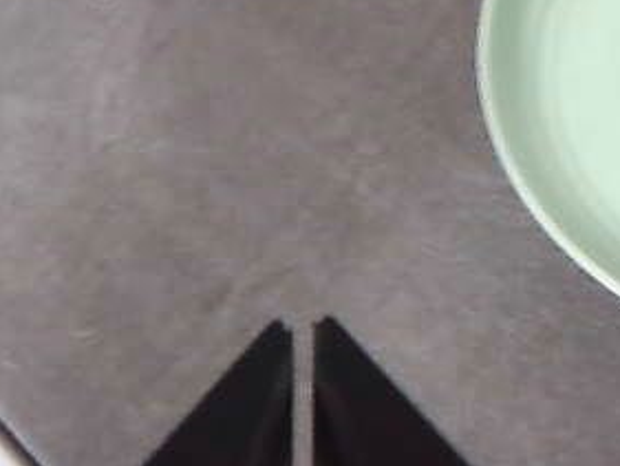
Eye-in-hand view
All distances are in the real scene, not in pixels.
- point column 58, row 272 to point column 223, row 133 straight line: 8 cm
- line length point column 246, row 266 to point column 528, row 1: 13 cm
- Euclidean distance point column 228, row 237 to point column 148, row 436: 7 cm
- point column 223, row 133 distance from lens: 38 cm
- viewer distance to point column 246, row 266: 36 cm
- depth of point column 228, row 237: 36 cm
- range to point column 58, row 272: 38 cm
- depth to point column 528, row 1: 33 cm
